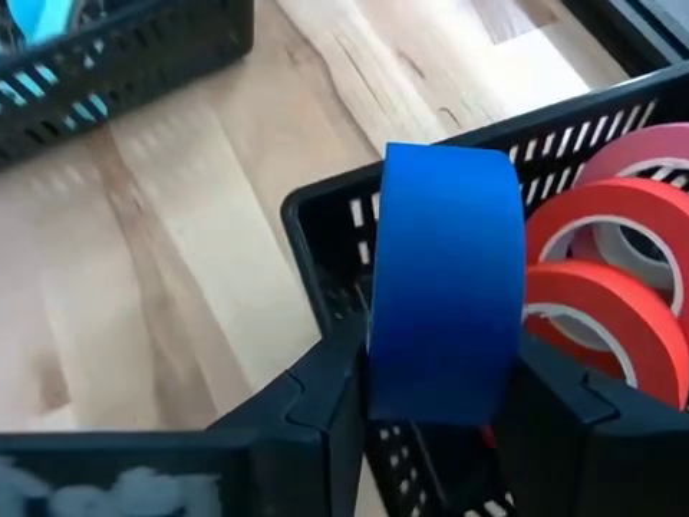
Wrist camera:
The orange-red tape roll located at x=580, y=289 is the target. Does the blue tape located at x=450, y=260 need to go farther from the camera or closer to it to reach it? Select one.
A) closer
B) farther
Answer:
B
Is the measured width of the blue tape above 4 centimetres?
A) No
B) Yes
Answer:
A
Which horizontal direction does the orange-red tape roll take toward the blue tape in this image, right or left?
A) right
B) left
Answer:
B
